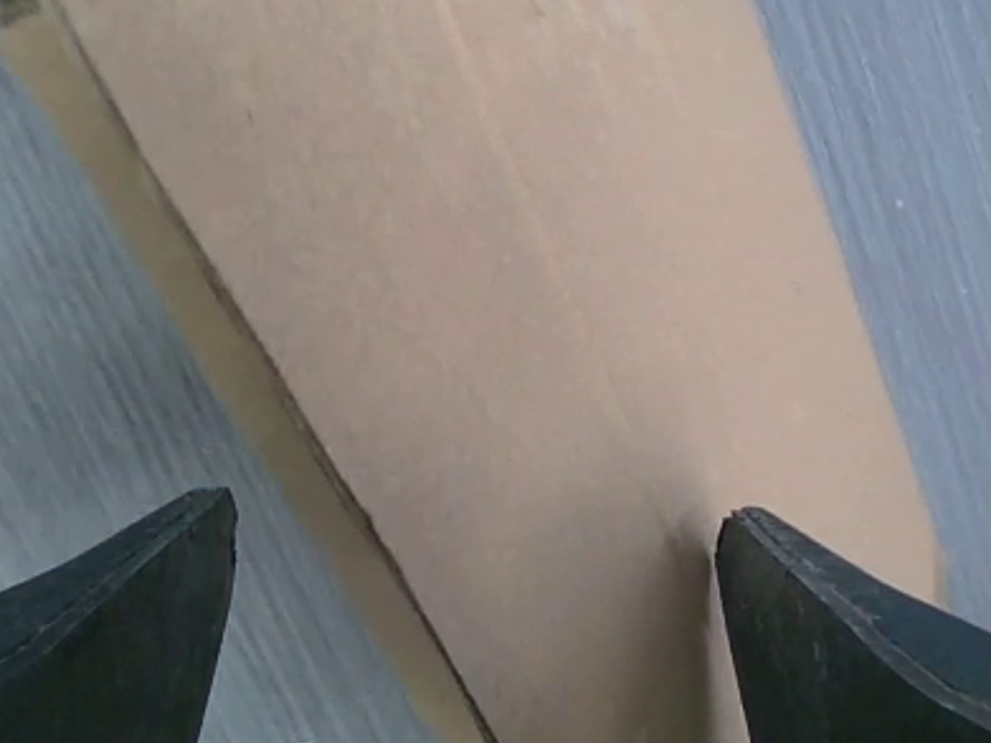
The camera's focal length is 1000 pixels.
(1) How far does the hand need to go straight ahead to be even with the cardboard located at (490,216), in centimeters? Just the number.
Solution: 2.2
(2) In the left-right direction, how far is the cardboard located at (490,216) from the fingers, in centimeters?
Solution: right: 0.3
